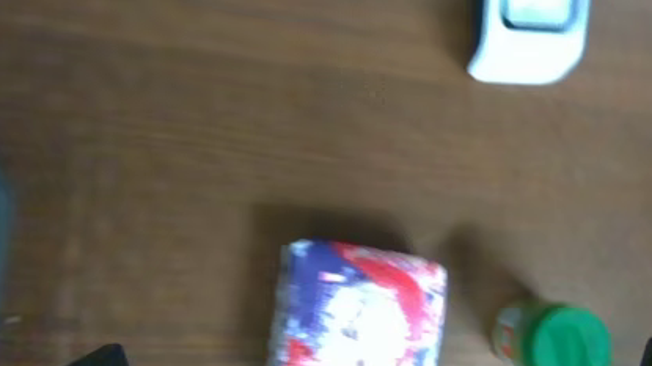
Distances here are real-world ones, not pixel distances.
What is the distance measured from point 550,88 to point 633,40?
114 millimetres

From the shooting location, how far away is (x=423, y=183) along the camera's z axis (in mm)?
461

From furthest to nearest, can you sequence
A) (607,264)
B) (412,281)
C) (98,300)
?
(607,264) > (98,300) > (412,281)

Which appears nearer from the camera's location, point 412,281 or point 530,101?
point 412,281

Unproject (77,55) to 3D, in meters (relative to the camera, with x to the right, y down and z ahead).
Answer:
(-0.206, -0.107, 0.457)

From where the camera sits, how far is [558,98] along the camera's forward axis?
0.48m

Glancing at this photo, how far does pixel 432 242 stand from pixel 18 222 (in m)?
0.34

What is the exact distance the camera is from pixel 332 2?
47.8cm

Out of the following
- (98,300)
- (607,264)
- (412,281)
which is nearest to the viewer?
(412,281)

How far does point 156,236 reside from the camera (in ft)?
1.45

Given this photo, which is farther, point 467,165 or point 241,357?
point 467,165

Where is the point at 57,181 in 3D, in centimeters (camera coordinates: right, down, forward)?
(-21.5, -0.1, 44.2)

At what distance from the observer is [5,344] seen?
0.42 m

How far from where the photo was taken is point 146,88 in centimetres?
45.7

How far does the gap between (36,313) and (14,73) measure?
0.20 metres

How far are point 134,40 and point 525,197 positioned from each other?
1.238 feet

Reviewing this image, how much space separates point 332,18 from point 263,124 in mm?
119

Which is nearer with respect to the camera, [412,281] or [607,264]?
[412,281]

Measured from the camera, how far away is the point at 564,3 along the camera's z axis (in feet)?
1.36

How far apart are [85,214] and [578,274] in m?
0.44

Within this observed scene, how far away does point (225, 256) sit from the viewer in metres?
0.44

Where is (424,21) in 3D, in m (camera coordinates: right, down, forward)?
(0.096, -0.155, 0.482)

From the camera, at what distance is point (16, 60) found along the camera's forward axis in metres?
0.45
